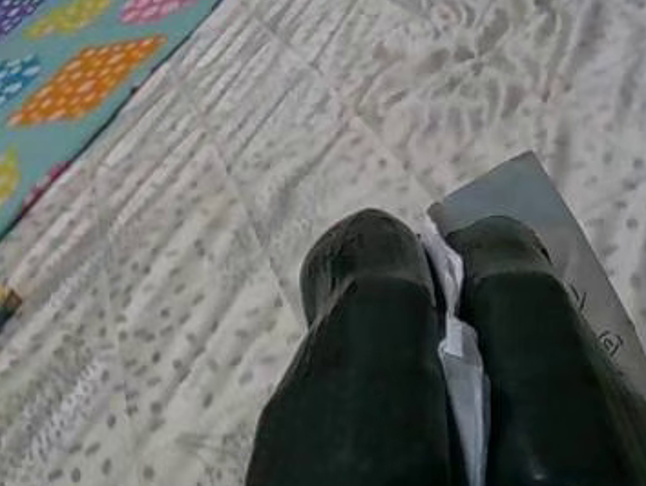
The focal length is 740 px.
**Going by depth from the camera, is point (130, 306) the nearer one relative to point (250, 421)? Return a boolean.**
false

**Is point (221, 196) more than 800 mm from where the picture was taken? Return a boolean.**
false

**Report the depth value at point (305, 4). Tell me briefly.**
Judging by eye, point (305, 4) is 688 mm from the camera.

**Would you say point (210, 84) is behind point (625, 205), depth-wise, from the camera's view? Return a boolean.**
true

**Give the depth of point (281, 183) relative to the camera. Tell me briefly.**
The camera's distance to point (281, 183) comes out to 483 mm.

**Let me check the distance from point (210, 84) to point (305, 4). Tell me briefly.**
The estimated distance from point (305, 4) to point (210, 84) is 129 mm.

